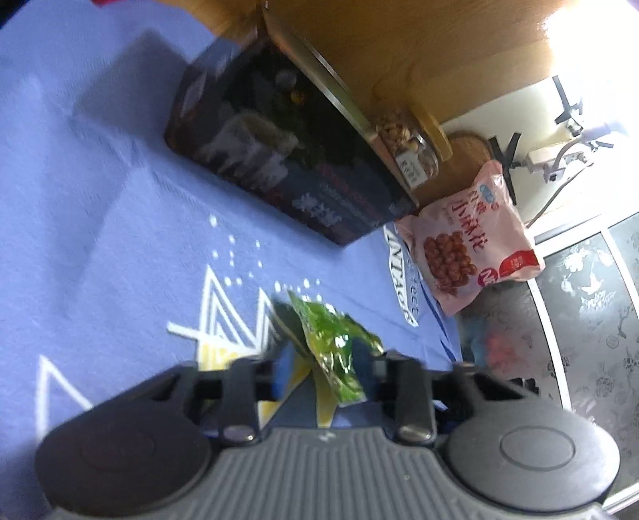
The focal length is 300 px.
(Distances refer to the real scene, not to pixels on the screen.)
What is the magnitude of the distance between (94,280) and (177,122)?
9.8 cm

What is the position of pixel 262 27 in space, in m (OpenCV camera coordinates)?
(-0.032, -0.126, 0.110)

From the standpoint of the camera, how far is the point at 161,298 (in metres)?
0.109

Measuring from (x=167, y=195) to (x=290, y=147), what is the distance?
7.6cm

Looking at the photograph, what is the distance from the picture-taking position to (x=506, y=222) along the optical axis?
443mm

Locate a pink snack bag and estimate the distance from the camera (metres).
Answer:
(475,244), 0.466 metres

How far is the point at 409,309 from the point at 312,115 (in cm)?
31.1

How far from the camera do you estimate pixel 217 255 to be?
14.4 cm

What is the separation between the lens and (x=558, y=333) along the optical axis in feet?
1.821

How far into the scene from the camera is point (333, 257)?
0.858ft

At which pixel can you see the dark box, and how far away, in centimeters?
(279, 152), 16.4 centimeters

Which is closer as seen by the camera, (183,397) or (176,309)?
(183,397)

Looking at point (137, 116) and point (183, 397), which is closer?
point (183, 397)

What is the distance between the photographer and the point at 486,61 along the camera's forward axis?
28.8 cm

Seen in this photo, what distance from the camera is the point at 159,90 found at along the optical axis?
0.453ft

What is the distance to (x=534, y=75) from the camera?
0.294m

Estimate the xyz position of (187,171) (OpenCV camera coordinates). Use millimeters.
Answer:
(-77, -57, 144)

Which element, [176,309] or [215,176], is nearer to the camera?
[176,309]

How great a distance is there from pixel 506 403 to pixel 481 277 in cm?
47.9
